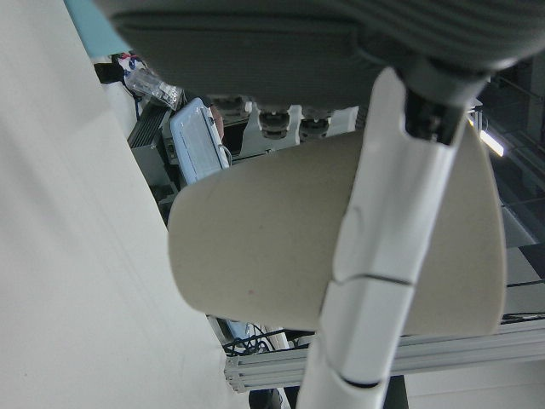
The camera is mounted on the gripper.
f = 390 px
(1) How far does the surface at x=376, y=130 lie from the point of view of this shot? (Unit: millimeters) Just the number.
Solution: 79
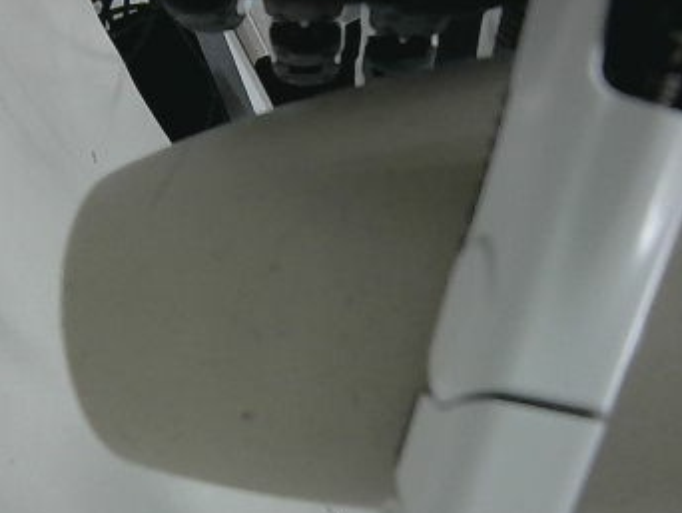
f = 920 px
(2) How far does the surface at x=593, y=222 lie from the point of view of this shot? (Unit: millimeters) Just the number.
Solution: 77
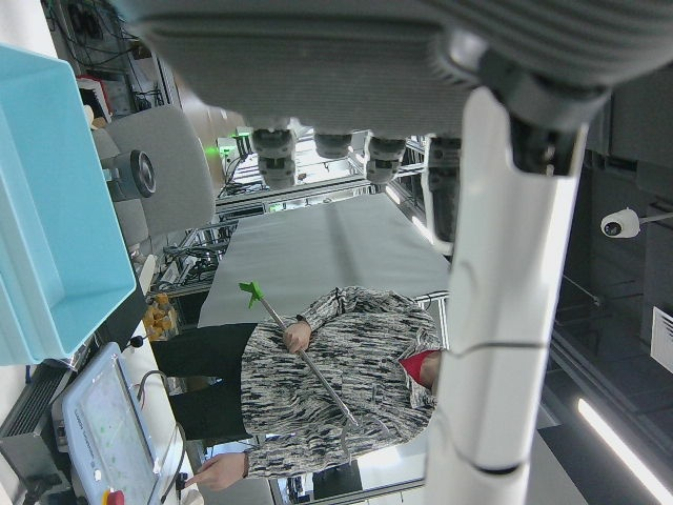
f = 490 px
(3) How far does the surface at x=395, y=45 lie from the point of view of this shot? (Unit: millimeters) Just the number.
Solution: 75
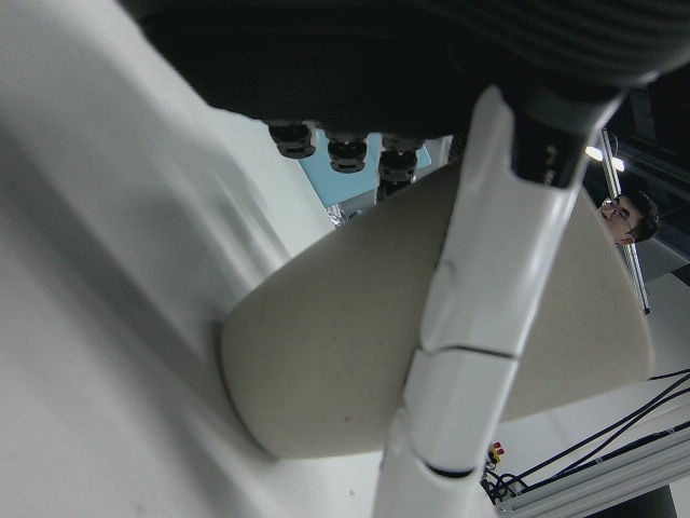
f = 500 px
(4) How far does the surface at x=16, y=93 lie from the point of view of this shot? (Unit: millimeters) Just the number.
Solution: 118
